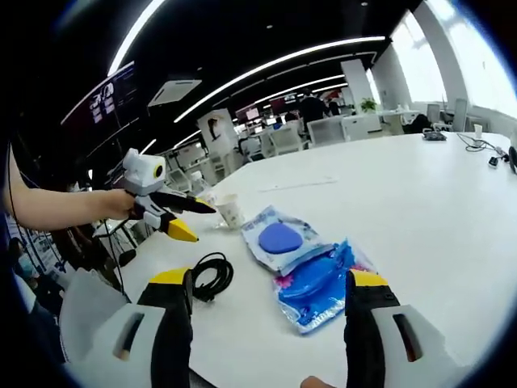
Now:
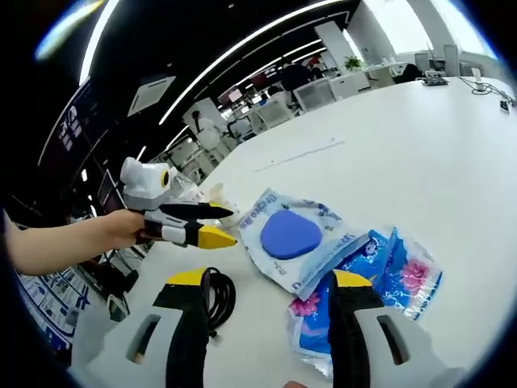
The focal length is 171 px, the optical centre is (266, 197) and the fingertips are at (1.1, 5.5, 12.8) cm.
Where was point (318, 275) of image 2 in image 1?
[294, 264]
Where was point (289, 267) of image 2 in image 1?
[276, 258]
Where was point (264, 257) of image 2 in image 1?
[260, 250]
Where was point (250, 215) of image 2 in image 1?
[253, 222]
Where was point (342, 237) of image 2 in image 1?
[315, 244]
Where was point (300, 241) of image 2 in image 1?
[286, 243]
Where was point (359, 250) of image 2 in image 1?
[324, 254]
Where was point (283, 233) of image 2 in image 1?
[276, 237]
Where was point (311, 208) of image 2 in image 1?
[298, 225]
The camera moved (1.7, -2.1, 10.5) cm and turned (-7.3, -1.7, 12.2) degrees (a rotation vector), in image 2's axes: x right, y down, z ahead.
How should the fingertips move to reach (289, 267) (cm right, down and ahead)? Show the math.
Match in image 1: (276, 258)
Lens distortion: small
Without the rotation = (276, 258) rotated by (7.3, 1.7, -12.2) degrees = (291, 231)
Shift in y = 231 - 267 = -36 px
Pixels from centre = 231 - 197 = 34 px
Depth = (focal length * move down - pixels from centre * move ahead) / shift = (171 * (-2.1) - 34 * 10.5) / (-36) = (-359.1 - 357) / (-36) = -716.1 / (-36) = 19.9 cm
Right of the camera: about 2.9 cm
Down from the camera: about 8.8 cm
Offset = (right, down, depth) - fingertips = (2.9, 8.8, 19.9) - (1.1, 5.5, 12.8) = (1.8, 3.3, 7.1) cm
Would closing now pinch that exact spot? no
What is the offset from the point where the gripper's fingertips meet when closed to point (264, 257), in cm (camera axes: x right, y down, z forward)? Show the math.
Match in image 1: (260, 250)
Lens distortion: small
Without the rotation = (260, 250) rotated by (7.3, 1.7, -12.2) degrees = (274, 227)
Shift in y = 227 - 257 = -30 px
Pixels from centre = 227 - 197 = 30 px
Depth = (focal length * move down - pixels from centre * move ahead) / shift = (171 * (-2.1) - 30 * 10.5) / (-30) = (-359.1 - 315) / (-30) = -674.1 / (-30) = 22.5 cm
Right of the camera: about -0.3 cm
Down from the camera: about 8.2 cm
Offset = (right, down, depth) - fingertips = (-0.3, 8.2, 22.5) - (1.1, 5.5, 12.8) = (-1.4, 2.7, 9.7) cm
Would closing now pinch that exact spot? no
